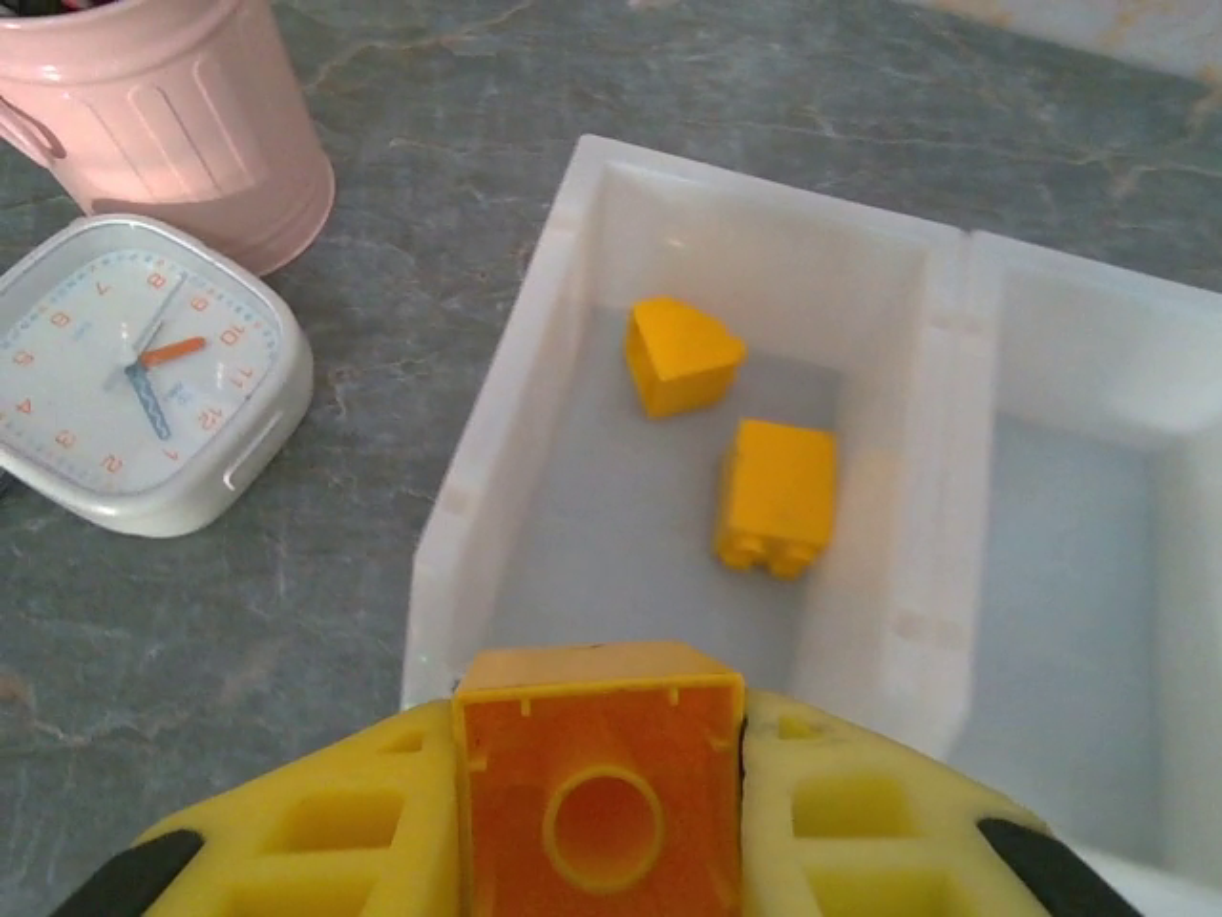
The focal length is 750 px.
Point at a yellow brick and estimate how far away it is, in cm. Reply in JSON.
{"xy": [680, 352], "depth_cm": 25.2}
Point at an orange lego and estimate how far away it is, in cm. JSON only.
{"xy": [596, 749], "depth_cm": 7.6}
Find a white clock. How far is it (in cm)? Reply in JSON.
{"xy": [159, 367], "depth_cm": 24.0}
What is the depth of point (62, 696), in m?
0.232
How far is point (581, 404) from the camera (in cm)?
27.8
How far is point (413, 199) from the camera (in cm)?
31.4
